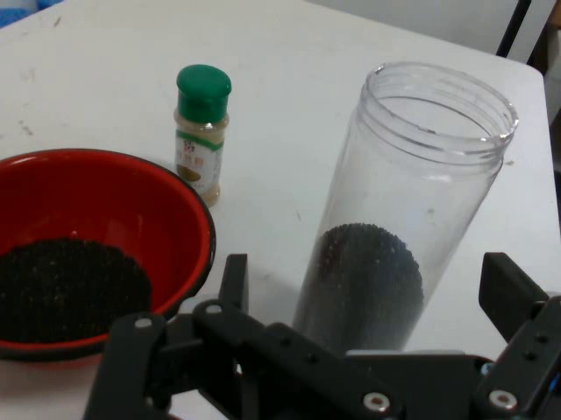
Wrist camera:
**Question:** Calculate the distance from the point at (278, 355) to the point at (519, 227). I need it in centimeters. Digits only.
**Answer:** 41.6

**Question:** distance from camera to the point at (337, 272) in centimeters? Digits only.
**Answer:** 25.4

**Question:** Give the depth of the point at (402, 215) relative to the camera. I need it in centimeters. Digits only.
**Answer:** 21.8

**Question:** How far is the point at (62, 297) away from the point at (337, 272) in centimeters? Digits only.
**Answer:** 17.0

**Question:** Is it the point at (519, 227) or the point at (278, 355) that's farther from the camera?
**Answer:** point at (519, 227)

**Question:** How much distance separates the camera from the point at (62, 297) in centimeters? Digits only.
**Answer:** 31.7

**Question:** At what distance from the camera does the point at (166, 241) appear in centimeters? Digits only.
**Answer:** 34.2

